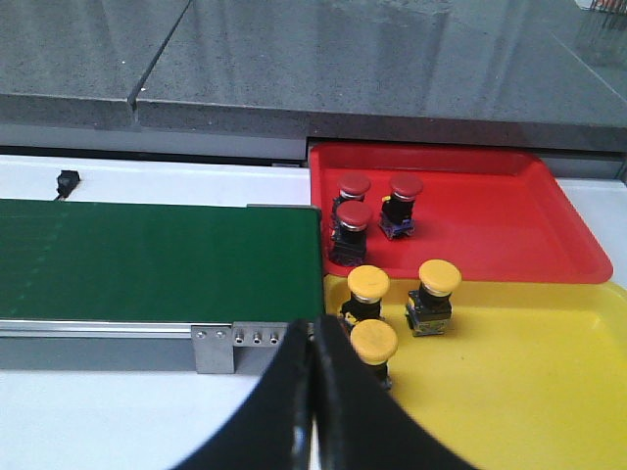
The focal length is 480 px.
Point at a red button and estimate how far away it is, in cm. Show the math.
Location: (406, 185)
Opposite edges: (391, 185), (422, 185)
Apparent span = 422 - 391 = 31 px
Physical span ~ 3.5 cm
Distance from the camera = focal length * physical span / apparent span = 480 * 3.5 / 31 = 54.2 cm
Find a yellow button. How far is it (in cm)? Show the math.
Location: (373, 337)
Opposite edges: (357, 324), (389, 356)
Apparent span = sqrt((389 - 357)**2 + (356 - 324)**2) = 45 px
Physical span ~ 3.6 cm
Distance from the camera = focal length * physical span / apparent span = 480 * 3.6 / 45 = 38.4 cm
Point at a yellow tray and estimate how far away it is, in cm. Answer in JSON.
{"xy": [521, 387], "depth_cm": 43.9}
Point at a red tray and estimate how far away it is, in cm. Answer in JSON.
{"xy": [493, 212], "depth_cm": 62.5}
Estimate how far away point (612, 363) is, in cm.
46.4
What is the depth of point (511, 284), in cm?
49.3
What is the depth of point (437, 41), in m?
0.825
